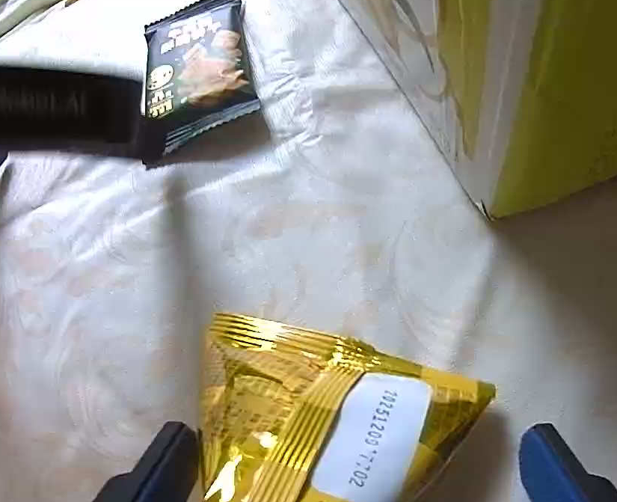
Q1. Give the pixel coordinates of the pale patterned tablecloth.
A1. (280,232)

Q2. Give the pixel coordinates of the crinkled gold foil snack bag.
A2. (309,471)

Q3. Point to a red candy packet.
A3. no red candy packet in view

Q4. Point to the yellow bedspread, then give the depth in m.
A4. no yellow bedspread in this image

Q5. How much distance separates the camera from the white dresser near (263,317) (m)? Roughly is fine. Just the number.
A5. white dresser not visible

